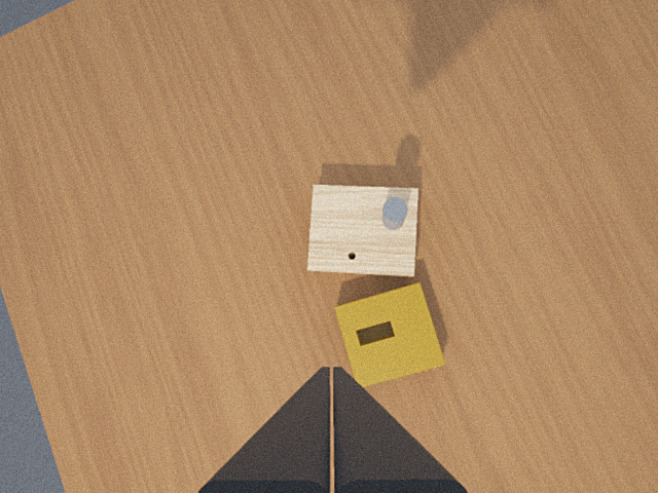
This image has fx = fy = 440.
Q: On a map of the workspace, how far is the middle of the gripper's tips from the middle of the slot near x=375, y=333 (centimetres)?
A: 1.4 centimetres
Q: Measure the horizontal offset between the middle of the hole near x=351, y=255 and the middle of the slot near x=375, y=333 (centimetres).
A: 6.1 centimetres
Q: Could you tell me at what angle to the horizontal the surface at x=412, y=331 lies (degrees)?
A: 0 degrees
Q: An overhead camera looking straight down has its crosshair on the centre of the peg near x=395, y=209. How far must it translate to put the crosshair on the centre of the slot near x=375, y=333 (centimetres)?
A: 8.8 centimetres
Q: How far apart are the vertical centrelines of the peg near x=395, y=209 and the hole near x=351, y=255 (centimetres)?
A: 4.2 centimetres
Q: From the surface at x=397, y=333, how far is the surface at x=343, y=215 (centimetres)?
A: 9.9 centimetres
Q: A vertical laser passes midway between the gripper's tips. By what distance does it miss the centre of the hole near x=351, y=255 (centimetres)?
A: 6.0 centimetres
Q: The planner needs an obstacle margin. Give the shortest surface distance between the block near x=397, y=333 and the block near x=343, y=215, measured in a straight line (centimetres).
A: 0.6 centimetres
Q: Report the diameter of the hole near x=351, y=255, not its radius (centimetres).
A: 0.6 centimetres
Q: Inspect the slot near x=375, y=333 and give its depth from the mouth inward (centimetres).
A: 1.9 centimetres
